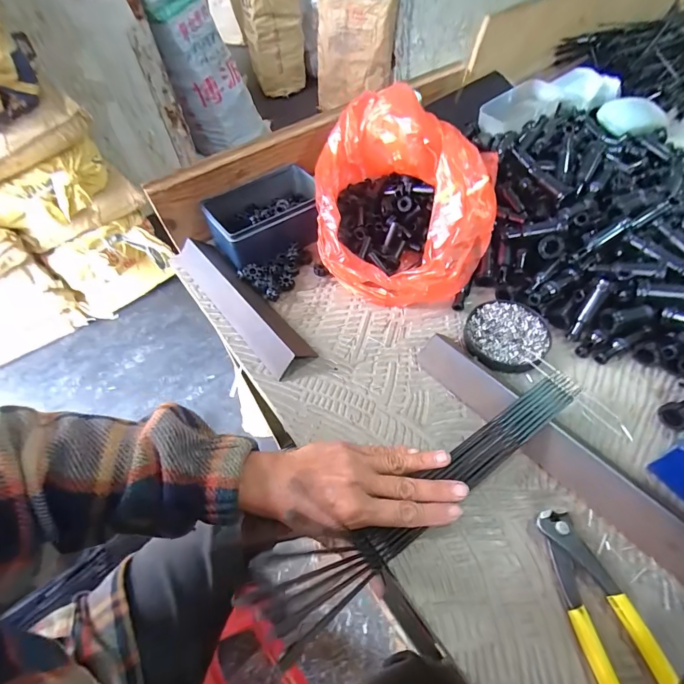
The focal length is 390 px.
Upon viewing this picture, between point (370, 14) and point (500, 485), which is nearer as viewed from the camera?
point (500, 485)

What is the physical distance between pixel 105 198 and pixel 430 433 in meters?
1.60

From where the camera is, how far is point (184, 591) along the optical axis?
44.7 cm

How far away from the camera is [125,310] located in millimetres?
1658

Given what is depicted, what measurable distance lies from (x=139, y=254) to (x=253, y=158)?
128.0 centimetres

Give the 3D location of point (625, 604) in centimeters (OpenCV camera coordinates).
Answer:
(19.3, 17.8, 26.3)

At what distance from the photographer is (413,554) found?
29.7 centimetres

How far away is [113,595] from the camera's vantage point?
444mm

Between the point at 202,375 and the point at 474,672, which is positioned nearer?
the point at 474,672

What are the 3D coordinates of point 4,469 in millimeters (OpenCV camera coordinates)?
(-230, 87, 264)

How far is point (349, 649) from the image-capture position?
89.5 centimetres

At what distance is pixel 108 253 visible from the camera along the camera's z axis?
58.53 inches

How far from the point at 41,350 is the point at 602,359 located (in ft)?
6.15

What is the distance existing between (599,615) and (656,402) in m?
0.20

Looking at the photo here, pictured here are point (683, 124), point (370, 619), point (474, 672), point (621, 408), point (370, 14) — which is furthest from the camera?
point (370, 14)

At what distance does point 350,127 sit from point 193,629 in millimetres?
621

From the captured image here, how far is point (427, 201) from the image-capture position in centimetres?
49.8

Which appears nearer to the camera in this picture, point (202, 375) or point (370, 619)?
point (370, 619)

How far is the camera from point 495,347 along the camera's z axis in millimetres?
402

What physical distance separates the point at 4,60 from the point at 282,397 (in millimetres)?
1365

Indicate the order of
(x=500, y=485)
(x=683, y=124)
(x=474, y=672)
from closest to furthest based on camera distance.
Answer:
(x=474, y=672)
(x=500, y=485)
(x=683, y=124)

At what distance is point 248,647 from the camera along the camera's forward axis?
913 mm

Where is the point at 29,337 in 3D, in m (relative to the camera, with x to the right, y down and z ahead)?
(-1.240, -0.018, 1.535)
